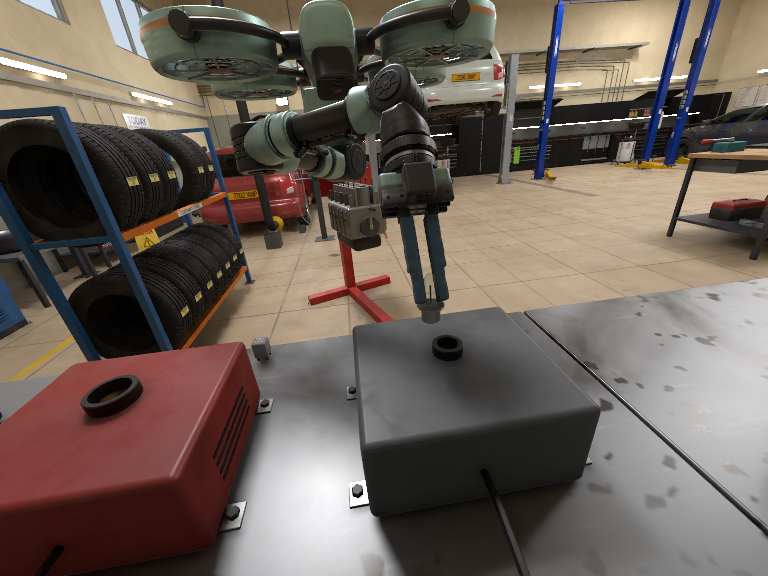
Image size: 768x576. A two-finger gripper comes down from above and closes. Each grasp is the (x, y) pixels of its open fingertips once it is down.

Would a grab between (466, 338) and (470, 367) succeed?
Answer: No

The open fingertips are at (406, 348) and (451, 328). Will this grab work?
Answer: No

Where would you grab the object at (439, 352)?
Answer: [[424, 349], [472, 352]]

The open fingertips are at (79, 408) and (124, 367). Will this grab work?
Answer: No

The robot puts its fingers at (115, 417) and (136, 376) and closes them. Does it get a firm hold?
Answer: Yes

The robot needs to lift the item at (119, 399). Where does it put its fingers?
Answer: [[73, 419], [152, 380]]

